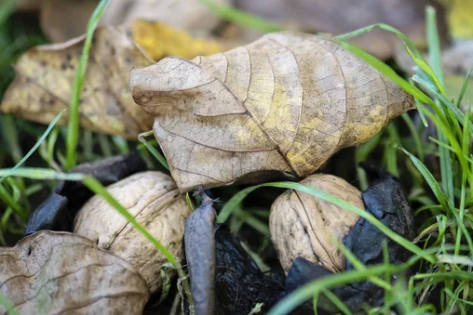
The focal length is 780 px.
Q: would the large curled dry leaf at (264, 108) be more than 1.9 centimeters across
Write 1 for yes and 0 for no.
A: 1
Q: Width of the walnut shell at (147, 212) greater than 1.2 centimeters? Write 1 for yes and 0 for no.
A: 1
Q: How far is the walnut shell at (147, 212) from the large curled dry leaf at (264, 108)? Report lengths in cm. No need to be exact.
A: 4 centimeters.
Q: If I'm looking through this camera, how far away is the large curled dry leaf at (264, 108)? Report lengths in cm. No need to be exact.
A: 22 centimeters.
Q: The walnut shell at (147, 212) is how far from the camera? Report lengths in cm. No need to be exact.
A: 22 centimeters.
